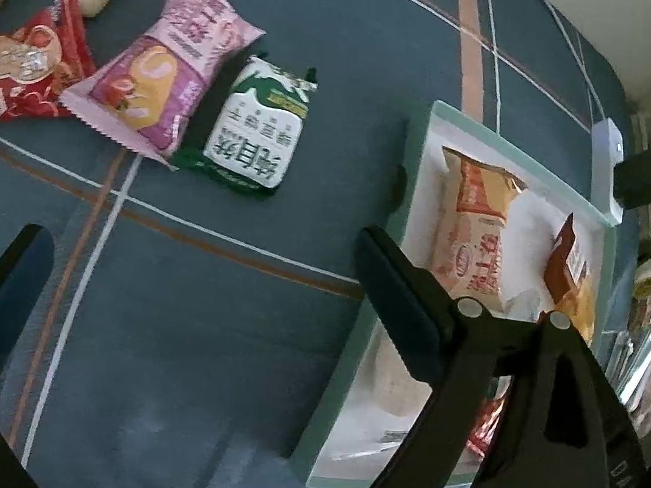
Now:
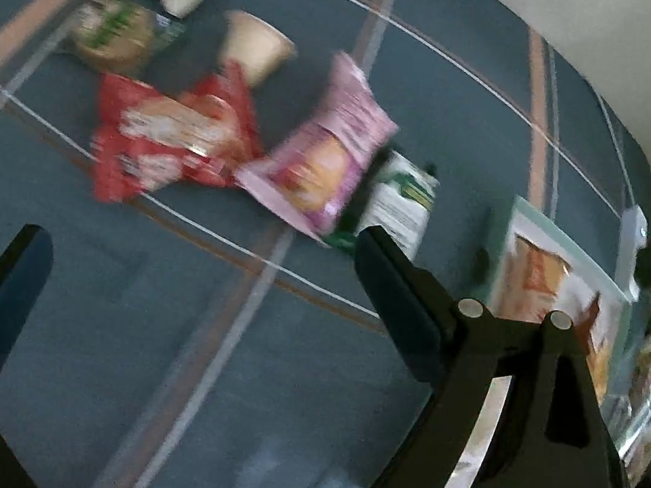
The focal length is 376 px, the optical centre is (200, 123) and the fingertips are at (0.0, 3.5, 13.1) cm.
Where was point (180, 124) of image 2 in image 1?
[3, 56]
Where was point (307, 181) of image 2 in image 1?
[131, 95]
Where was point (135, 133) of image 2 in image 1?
out of view
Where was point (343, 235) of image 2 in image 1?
[192, 155]
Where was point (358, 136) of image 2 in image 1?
[194, 41]
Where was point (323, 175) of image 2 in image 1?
[147, 86]
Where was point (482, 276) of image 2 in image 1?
[400, 196]
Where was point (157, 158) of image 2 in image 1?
out of view
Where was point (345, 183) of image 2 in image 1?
[181, 94]
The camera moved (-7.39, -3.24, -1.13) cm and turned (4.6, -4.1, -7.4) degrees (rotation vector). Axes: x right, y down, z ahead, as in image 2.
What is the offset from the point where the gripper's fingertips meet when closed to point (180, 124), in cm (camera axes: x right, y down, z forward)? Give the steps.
In image 1: (3, 56)
Lens distortion: too large to triangulate
Depth by eye: about 19.2 cm
Right of the camera = (x - centre x) * depth / focal length = (180 - 200) * 19.2 / 376 = -1.0 cm
Down from the camera = (y - centre y) * depth / focal length = (124 - 123) * 19.2 / 376 = 0.1 cm
Offset = (right, down, depth) - fingertips = (-1.0, 0.1, 19.2) - (0.0, 3.5, 13.1) = (-1.0, -3.4, 6.1) cm
Would the fingertips close on that exact spot? no
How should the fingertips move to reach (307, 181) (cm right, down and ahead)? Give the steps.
In image 1: (131, 95)
Lens distortion: small
Corrected for the turn = (131, 95) rotated by (-4.6, 4.1, 7.4) degrees = (161, 118)
Shift in x = 161 - 307 = -146 px
Pixels from centre = 161 - 200 = -39 px
Depth = (focal length * move right - pixels from centre * move ahead) / shift = (376 * (-7.39) - (-39) * (-1.13)) / (-146) = (-2778.64 - 44.07) / (-146) = -2822.71 / (-146) = 19.3 cm
Right of the camera: about 5.7 cm
Down from the camera: about 3.1 cm
Offset = (right, down, depth) - fingertips = (5.7, 3.1, 19.3) - (0.0, 3.5, 13.1) = (5.7, -0.4, 6.2) cm
Would the fingertips close on that exact spot? no
